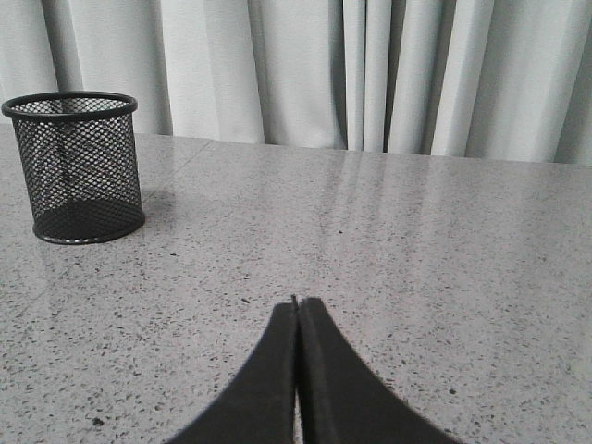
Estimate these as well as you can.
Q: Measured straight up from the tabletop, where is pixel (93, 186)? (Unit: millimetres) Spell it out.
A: forty-three millimetres
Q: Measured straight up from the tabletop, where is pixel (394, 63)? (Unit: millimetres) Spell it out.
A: one hundred eight millimetres
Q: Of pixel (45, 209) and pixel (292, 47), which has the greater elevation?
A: pixel (292, 47)
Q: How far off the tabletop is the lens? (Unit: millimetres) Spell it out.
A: one hundred sixty-five millimetres
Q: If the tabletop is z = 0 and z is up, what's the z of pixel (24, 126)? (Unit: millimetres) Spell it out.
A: eighty-eight millimetres
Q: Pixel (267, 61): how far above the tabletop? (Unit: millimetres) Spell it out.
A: one hundred two millimetres
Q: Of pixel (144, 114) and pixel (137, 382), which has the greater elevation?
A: pixel (144, 114)
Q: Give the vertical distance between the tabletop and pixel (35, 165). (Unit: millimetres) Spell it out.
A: sixty millimetres
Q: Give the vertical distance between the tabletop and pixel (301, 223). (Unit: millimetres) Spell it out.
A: zero millimetres
